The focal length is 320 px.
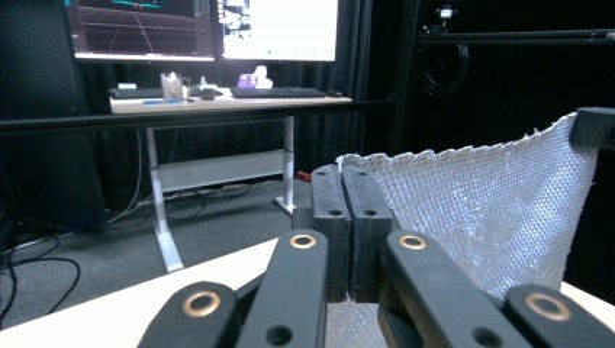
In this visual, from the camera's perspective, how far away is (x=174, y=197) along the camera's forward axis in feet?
6.691

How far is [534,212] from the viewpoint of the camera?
0.207m

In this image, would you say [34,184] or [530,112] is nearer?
[530,112]

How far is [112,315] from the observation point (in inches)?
15.39

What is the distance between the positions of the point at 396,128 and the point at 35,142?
5.223ft

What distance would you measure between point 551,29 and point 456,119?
44.1 centimetres

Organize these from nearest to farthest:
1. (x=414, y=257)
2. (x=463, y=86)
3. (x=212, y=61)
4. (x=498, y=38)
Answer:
(x=414, y=257)
(x=498, y=38)
(x=463, y=86)
(x=212, y=61)

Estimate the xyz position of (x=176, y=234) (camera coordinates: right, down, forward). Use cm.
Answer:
(-70.0, 31.8, 167.1)

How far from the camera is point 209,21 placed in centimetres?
147.0

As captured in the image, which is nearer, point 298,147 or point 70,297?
point 70,297

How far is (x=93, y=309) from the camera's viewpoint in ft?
1.303

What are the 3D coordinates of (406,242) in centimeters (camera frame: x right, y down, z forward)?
(2.3, 1.6, 7.3)

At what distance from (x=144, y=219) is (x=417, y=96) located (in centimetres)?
161.9

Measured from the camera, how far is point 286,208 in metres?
1.935

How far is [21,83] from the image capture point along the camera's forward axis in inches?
48.43

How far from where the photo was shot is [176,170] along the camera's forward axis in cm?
158.4

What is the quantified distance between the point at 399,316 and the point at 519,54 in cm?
140.4

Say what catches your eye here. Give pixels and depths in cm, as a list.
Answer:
- desk (222, 100): 126.6 cm
